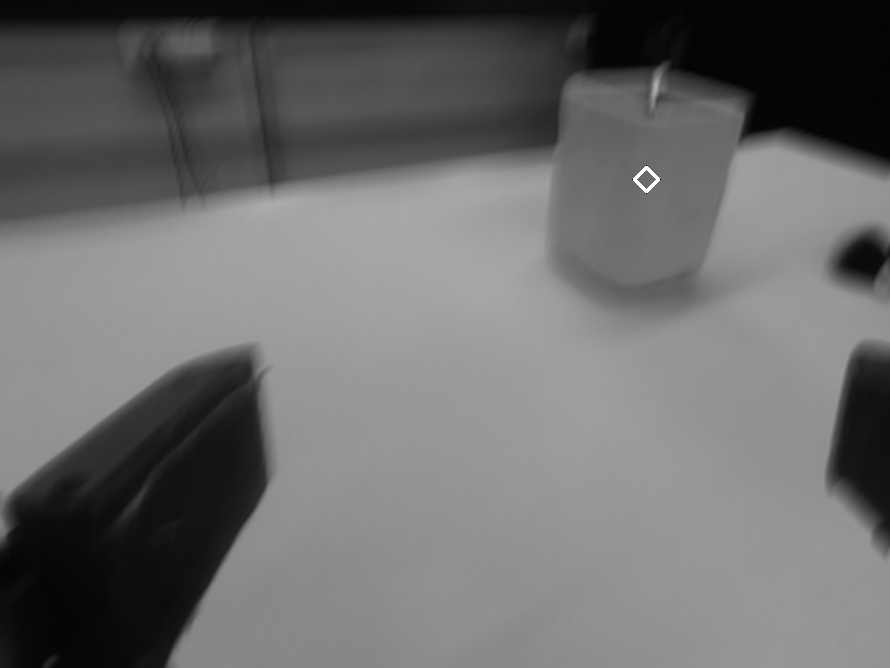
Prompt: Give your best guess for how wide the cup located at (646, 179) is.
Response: 9.8 cm.

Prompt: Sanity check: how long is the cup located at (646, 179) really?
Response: 14.2 cm.

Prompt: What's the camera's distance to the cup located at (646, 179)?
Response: 31.2 cm.

